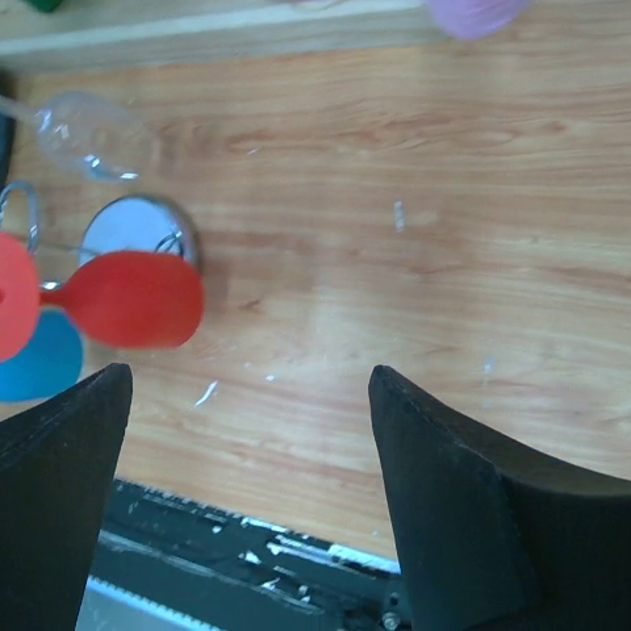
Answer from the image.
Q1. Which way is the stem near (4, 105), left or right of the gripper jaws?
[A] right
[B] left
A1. [B]

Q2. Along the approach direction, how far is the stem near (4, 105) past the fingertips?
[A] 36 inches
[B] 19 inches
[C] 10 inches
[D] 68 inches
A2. [C]

